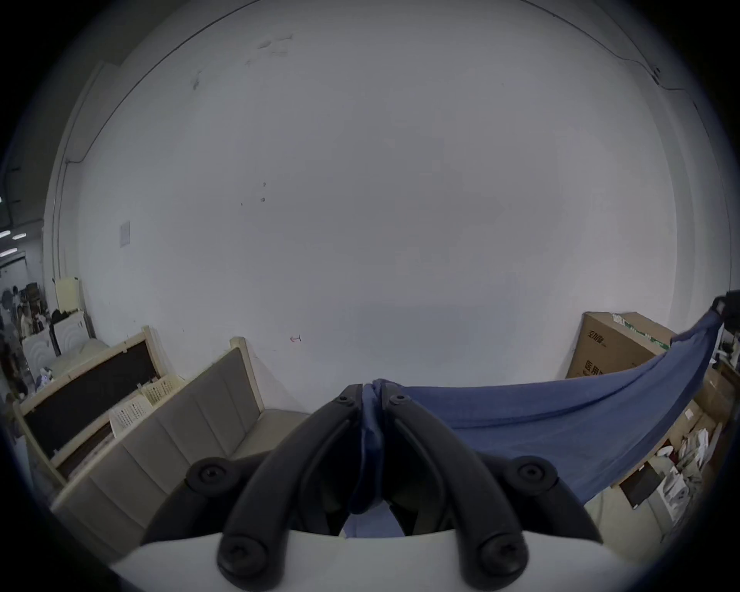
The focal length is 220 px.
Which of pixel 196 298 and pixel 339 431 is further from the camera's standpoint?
pixel 196 298

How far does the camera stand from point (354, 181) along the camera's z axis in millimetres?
655

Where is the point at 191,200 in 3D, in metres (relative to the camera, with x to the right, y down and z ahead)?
(-0.807, -0.438, 0.709)

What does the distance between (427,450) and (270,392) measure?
1059mm

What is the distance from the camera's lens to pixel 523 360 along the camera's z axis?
75.4cm

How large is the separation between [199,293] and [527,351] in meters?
1.466

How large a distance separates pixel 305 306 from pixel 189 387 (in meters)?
0.516

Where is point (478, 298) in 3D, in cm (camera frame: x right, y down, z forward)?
(38.1, 0.4, 71.3)

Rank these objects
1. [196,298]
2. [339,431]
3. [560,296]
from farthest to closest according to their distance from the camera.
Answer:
[196,298] > [560,296] > [339,431]

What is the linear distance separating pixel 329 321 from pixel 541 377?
981 millimetres

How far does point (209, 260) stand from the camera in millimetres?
772

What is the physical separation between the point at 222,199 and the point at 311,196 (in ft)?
1.326

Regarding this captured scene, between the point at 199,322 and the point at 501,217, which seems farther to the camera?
the point at 199,322

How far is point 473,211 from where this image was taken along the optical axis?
64.2 cm

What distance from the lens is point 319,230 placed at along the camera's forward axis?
0.706 meters

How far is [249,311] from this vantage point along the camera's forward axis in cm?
81.0

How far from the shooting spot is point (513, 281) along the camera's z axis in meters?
0.684

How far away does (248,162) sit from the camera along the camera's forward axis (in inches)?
25.84

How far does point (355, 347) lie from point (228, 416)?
0.586 meters

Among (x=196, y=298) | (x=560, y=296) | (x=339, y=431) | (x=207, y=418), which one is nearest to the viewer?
(x=339, y=431)

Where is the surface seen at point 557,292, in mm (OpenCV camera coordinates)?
(751, -19, 671)

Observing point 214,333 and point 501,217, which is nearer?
point 501,217

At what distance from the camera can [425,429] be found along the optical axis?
68mm
